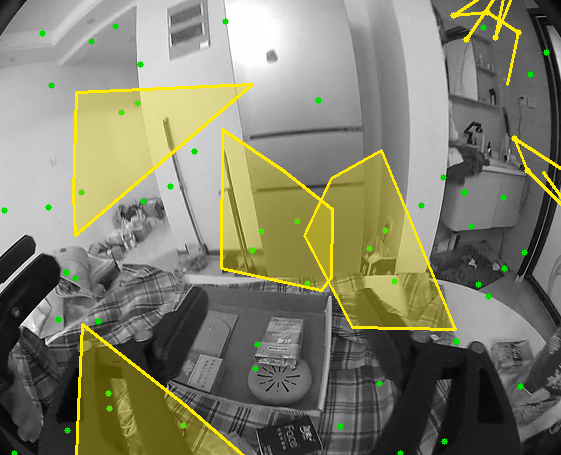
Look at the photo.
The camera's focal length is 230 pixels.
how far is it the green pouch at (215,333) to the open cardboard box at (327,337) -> approx. 17.3 centimetres
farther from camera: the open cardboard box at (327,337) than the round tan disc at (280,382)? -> yes
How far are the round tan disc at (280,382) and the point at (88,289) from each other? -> approx. 44.9 centimetres
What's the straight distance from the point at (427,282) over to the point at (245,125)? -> approx. 88.4 centimetres
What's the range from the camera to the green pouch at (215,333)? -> approx. 32.3 centimetres
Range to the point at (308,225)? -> approx. 109.2 centimetres
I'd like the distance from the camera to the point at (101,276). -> approx. 44.4 centimetres
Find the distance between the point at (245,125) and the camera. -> approx. 90.4 centimetres
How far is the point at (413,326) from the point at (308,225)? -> approx. 83.3 centimetres
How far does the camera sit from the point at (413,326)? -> approx. 27.7 centimetres
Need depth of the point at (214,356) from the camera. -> approx. 28.2 centimetres
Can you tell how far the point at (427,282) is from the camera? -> approx. 34.3 centimetres
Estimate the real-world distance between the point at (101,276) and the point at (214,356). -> approx. 40.9 centimetres
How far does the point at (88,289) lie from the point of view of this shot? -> approx. 35.7 centimetres
